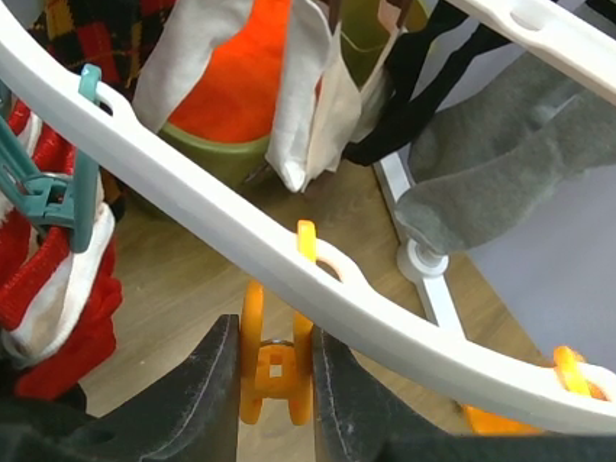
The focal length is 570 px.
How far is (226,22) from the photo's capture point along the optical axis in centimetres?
39.7

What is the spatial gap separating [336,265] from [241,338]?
0.032 m

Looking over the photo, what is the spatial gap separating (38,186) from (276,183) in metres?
0.485

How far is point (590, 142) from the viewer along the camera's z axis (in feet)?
1.354

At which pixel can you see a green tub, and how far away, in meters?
[221,160], 0.463 meters

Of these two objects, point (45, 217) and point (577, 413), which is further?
point (45, 217)

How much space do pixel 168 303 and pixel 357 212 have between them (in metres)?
0.261

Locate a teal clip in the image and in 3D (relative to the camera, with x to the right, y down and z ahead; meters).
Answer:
(39, 186), at (-0.088, -0.015, 0.185)

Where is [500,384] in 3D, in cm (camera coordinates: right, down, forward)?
(3.6, 2.9, 10.4)

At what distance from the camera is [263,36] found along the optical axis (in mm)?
581

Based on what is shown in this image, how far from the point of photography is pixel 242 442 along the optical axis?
10.7cm

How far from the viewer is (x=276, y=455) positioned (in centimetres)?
52.2

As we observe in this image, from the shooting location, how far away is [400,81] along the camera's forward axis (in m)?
0.498

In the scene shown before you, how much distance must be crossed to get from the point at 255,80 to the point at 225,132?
7.1 cm

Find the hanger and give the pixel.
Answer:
(199, 193)

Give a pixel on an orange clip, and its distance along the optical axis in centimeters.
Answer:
(273,388), 12.9 centimeters

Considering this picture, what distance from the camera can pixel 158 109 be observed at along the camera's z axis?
410 mm

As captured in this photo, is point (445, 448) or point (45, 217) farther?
point (45, 217)

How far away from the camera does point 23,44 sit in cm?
11.6

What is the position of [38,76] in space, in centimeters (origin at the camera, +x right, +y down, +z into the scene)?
(-5.3, -3.1, 11.2)

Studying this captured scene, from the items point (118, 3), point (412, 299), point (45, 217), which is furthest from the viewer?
point (412, 299)

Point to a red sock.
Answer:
[39, 296]
